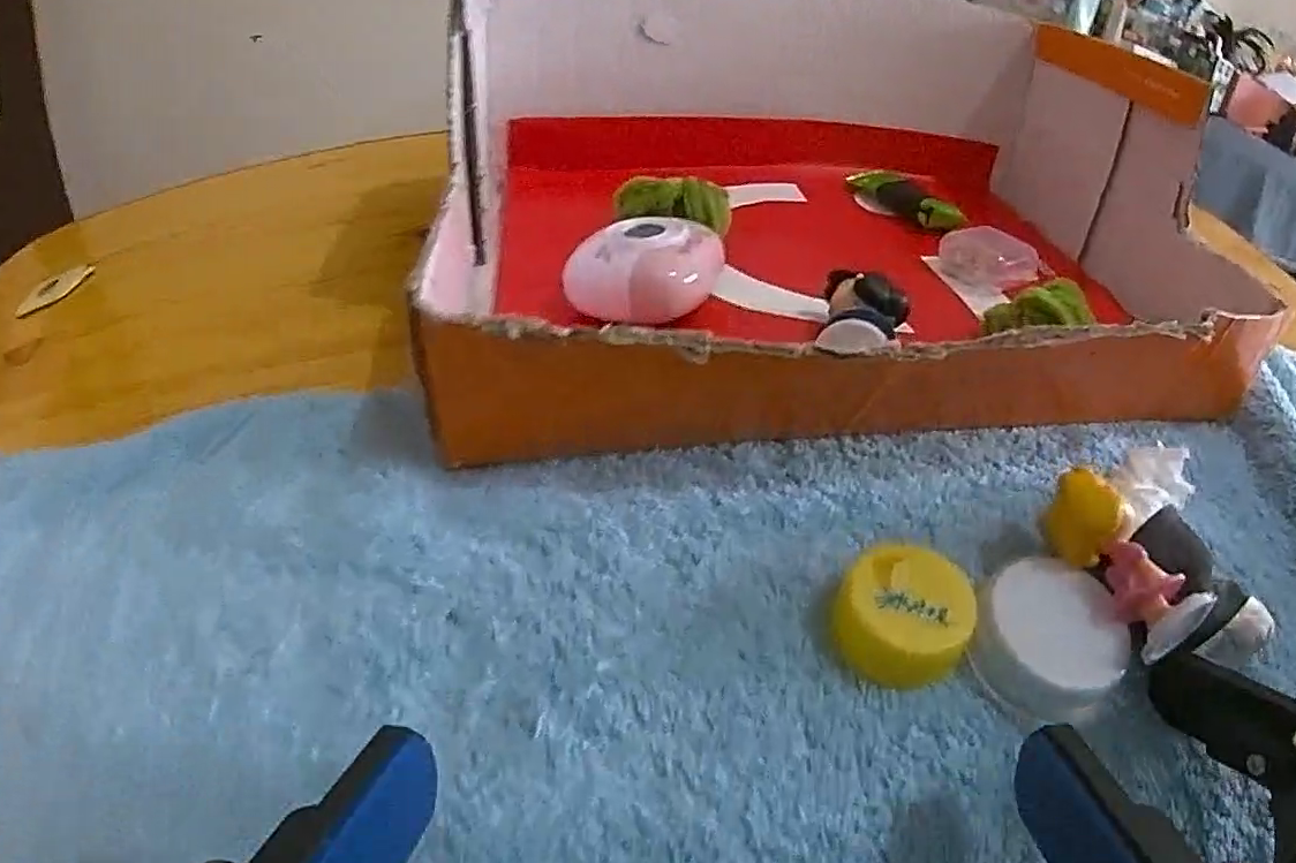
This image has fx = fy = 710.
If the camera wanted to lean toward the yellow cap at column 905, row 611, which way would it lean, left or right?
Right.
Reading the photo row by row from the bottom, which of the yellow cap at column 905, row 611 or the dark-haired doll would you reach first?
The yellow cap.
Is the horizontal gap from the dark-haired doll to the right edge bigger than half the image width?
No.
